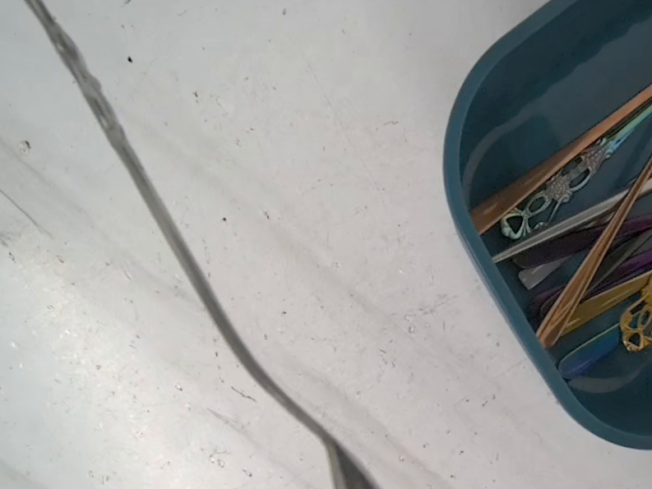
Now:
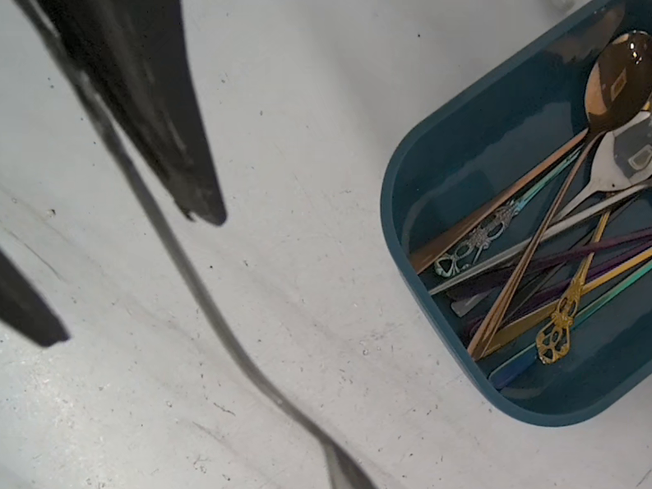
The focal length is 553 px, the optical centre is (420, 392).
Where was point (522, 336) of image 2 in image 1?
[603, 315]
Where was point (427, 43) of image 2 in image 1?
out of view
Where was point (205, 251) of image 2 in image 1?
[218, 199]
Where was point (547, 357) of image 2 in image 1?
[633, 343]
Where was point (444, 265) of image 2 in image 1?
[513, 224]
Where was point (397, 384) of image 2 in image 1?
[448, 369]
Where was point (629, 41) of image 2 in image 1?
out of view
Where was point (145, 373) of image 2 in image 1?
[149, 349]
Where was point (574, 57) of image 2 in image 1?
out of view
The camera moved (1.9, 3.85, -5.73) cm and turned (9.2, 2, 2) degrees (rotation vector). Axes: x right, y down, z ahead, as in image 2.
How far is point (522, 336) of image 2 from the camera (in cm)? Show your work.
Same point in image 1: (603, 315)
Lens distortion: small
With the camera's turn undone = (603, 315) rotated by (-9.2, -2, -2) degrees = (579, 399)
Disparity in y = 399 − 336 = 63 px
Pixels from centre = 399 − 392 = 7 px
Depth = (focal length × move down − pixels from centre × move ahead) ÷ disparity = (553 × 3.85 − 7 × (-5.73)) ÷ 63 = (2129.05 − (-40.11)) ÷ 63 = 2169.16 ÷ 63 = 34.4 cm
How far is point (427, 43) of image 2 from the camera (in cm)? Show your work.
Same point in image 1: out of view, so can't triangulate
Estimated depth ≈ 34.6 cm
